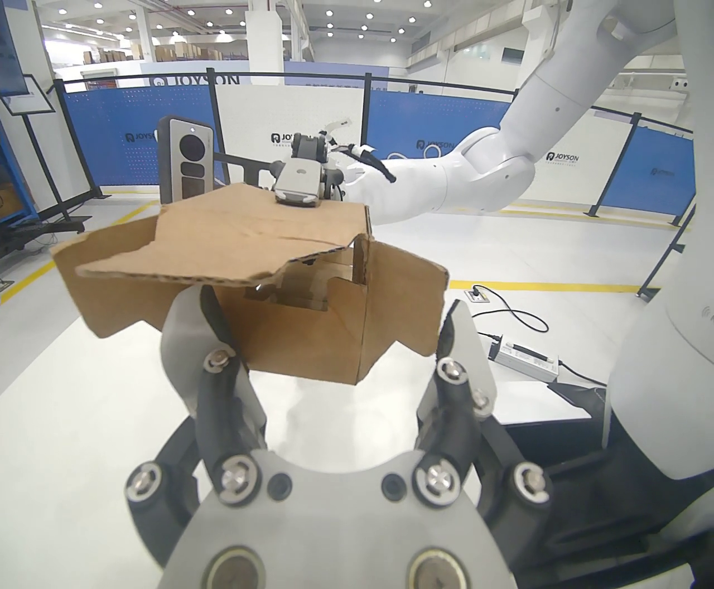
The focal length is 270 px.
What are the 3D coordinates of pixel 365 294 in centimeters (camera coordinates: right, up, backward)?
(1.0, 0.2, -11.1)

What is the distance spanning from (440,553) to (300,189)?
5.40 inches

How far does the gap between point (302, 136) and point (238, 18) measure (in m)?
5.837

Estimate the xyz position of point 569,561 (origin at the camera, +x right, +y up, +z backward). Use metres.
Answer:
(0.437, -0.501, -0.443)

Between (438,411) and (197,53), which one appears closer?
(438,411)

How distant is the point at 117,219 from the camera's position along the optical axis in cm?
237.1

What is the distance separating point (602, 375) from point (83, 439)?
1.758m

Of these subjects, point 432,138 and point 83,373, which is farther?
point 432,138

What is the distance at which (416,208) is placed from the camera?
1.249 ft

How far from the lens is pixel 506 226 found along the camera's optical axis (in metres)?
2.681

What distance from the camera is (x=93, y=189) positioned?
279.6 centimetres

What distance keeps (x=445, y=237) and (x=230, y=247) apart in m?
2.564

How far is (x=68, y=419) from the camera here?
0.961 feet

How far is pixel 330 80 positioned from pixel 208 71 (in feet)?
3.744

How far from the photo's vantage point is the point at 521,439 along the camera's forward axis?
0.596 meters

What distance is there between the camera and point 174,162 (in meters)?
0.189

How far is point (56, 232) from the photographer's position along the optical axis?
203.7 centimetres

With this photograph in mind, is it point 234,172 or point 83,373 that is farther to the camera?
point 234,172

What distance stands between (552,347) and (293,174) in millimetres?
1632

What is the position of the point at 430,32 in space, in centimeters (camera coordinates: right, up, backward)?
(179.3, 532.8, -497.2)

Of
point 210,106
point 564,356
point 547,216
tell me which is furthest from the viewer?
point 547,216

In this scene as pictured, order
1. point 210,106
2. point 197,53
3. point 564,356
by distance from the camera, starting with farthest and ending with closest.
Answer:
point 197,53 > point 210,106 > point 564,356

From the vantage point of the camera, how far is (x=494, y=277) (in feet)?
6.059
